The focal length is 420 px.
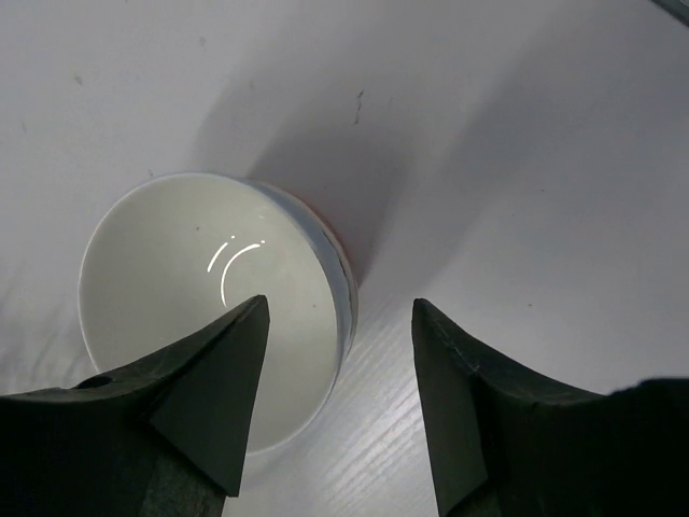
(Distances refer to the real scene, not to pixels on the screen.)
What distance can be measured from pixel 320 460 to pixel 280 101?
222 millimetres

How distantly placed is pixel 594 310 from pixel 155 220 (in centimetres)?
22.4

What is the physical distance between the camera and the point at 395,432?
257 mm

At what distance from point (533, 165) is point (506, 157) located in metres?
0.01

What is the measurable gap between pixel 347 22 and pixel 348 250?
124 mm

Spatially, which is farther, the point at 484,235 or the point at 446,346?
the point at 484,235

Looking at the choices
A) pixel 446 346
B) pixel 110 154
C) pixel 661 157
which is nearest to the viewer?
pixel 446 346

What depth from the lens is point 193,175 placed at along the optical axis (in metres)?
0.16

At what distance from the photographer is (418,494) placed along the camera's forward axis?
0.26 meters

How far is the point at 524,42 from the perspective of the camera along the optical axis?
0.21 meters

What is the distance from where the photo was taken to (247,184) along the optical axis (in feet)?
0.51

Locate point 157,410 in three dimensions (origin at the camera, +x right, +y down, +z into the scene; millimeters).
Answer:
(-32, 25, 68)

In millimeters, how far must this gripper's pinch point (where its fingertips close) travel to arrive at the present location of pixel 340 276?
22

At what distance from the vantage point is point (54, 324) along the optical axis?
29.6 centimetres

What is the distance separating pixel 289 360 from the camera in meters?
0.21

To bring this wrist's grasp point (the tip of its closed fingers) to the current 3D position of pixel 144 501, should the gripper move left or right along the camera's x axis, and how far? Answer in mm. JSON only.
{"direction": "left", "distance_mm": 30}

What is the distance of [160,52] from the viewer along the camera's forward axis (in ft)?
0.82

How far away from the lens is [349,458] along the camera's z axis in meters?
0.27

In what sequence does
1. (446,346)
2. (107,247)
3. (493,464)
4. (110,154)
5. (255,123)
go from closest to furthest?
(493,464) < (446,346) < (107,247) < (255,123) < (110,154)

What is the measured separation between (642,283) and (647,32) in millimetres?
123

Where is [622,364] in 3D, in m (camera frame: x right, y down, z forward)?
(0.144, 0.058, 0.225)

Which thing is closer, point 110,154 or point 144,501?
point 144,501

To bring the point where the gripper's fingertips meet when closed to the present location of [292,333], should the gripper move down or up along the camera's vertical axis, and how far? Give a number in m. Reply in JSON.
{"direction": "down", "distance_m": 0.022}

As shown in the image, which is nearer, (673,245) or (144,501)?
(144,501)

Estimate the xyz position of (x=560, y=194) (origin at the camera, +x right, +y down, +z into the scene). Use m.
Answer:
(0.107, -0.032, 0.218)

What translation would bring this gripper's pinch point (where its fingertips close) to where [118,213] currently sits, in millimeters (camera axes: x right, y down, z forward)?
(-89, -35, 20)

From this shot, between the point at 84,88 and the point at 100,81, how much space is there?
1.3 cm
